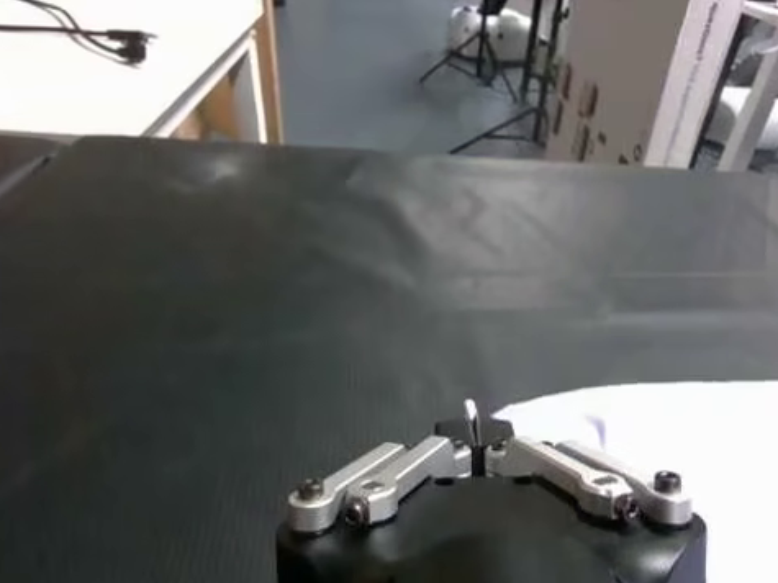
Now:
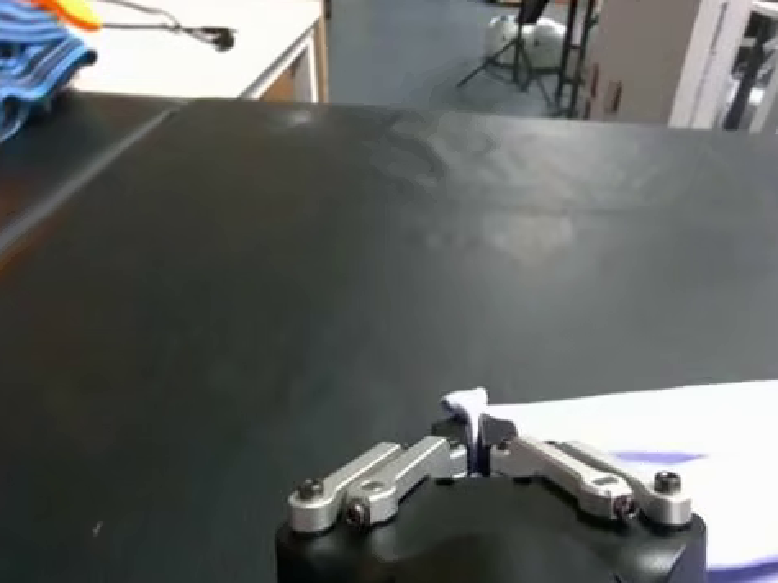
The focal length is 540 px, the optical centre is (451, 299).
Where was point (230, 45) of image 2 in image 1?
[140, 56]
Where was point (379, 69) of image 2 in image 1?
[336, 62]
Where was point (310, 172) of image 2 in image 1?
[230, 258]
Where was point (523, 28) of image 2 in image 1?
[487, 20]
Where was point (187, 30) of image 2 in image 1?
[89, 34]
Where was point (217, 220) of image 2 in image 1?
[80, 356]
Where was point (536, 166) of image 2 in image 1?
[538, 236]
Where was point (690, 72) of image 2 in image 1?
[675, 79]
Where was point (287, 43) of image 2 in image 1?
[218, 53]
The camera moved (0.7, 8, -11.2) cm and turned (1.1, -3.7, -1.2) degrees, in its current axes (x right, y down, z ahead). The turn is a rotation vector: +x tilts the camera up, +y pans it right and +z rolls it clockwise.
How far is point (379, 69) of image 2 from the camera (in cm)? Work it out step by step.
Same point in image 1: (336, 62)
Lens distortion: small
Corrected for the turn = (336, 62) rotated by (-1.1, 3.7, 1.2) degrees = (378, 75)
Shift in y = 75 - 69 = 6 px, too small to triangulate
Estimated depth: about 334.8 cm
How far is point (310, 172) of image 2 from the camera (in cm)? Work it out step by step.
Same point in image 1: (230, 258)
Lens distortion: small
Corrected for the turn = (230, 258) rotated by (-1.1, 3.7, 1.2) degrees = (271, 265)
Shift in y = 265 - 172 = 93 px
Pixels from centre = 265 - 299 = -34 px
Depth = (focal length * move down - pixels from centre * move ahead) / shift = (540 * 8 - (-34) * (-11.2)) / 93 = (4320 - 380.8) / 93 = 3939.2 / 93 = 42.4 cm
